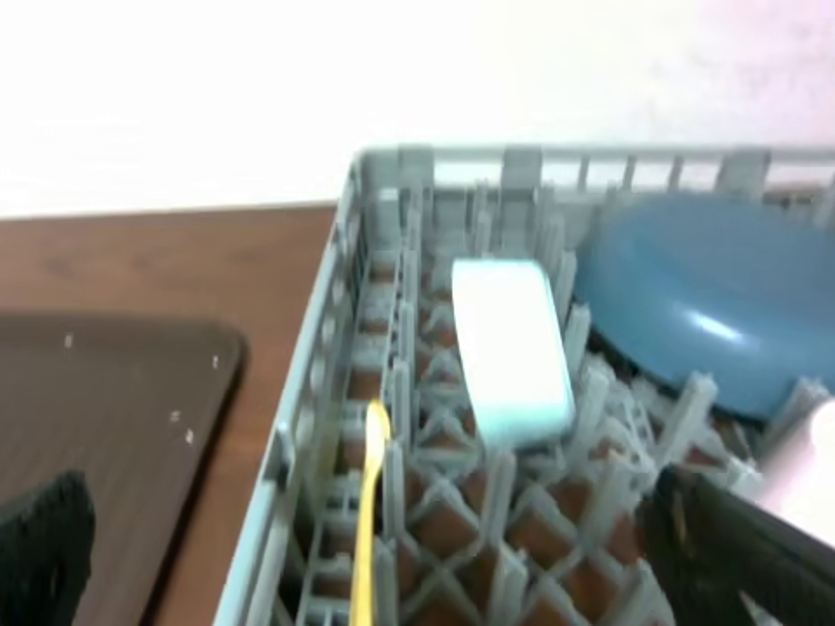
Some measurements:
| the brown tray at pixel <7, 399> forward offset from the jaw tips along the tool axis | 29 centimeters. |
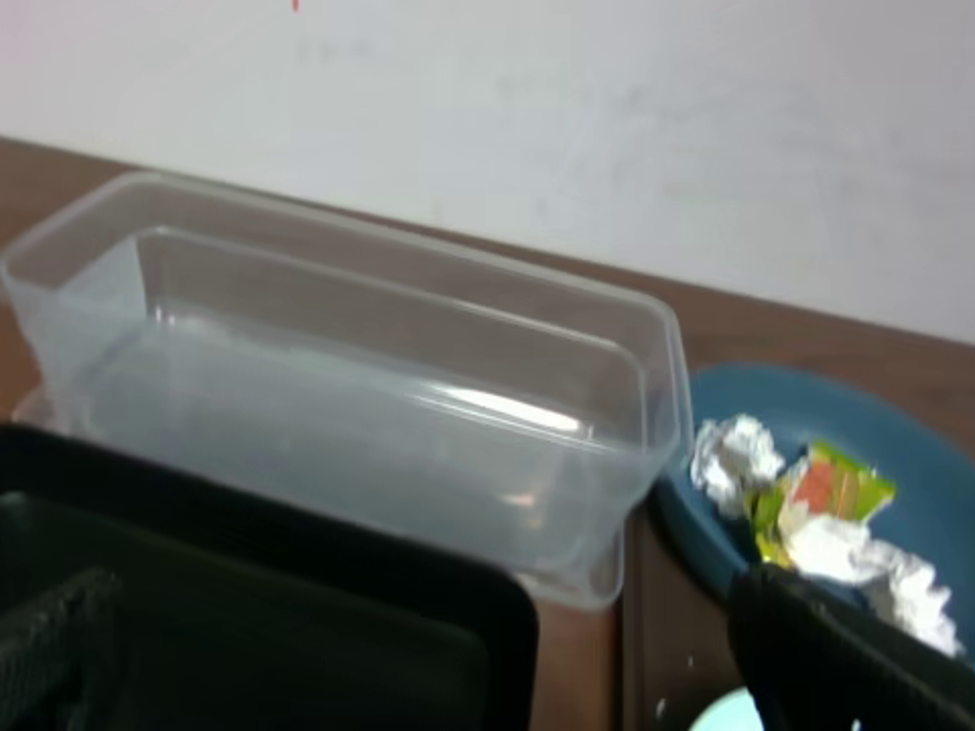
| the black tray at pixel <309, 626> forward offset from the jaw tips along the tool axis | 14 centimeters. |
